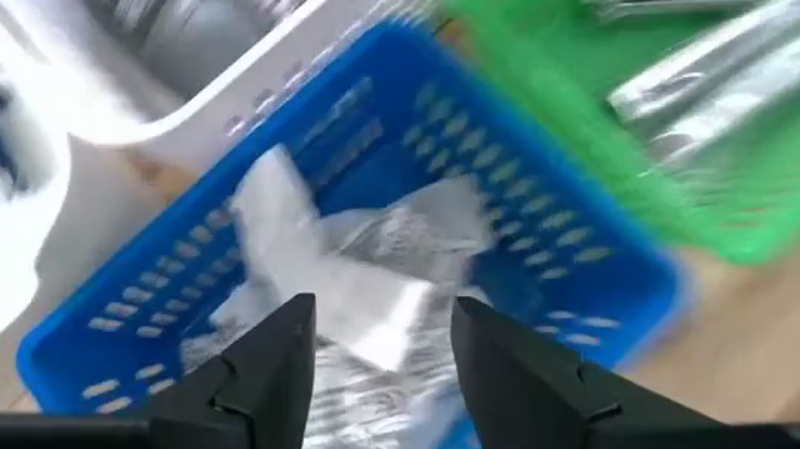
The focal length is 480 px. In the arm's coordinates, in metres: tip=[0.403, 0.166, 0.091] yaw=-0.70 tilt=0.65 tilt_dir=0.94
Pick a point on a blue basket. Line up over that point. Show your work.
Blue basket: pixel (119, 319)
Where the gripper would land: (383, 338)
Offset right in the image ≈ -0.085 m
Offset up in the image ≈ 0.008 m
Image right, in the arm's axes = (cos(yaw), sin(yaw)) = (cos(-0.70), sin(-0.70)) = (0.765, -0.644)
Image up, in the arm's axes = (-sin(yaw), cos(yaw)) = (0.644, 0.765)
Move = offset right · image right + offset up · image up = -0.085 · (0.765, -0.644) + 0.008 · (0.644, 0.765) = (-0.060, 0.061) m
Goal = tip + move = (0.403, 0.166) + (-0.060, 0.061) = (0.343, 0.227) m
Distance to move = √((-0.060)² + 0.061²) = 0.086 m
Already lined up (within 0.02 m)? 0.086 ≥ 0.02, so no
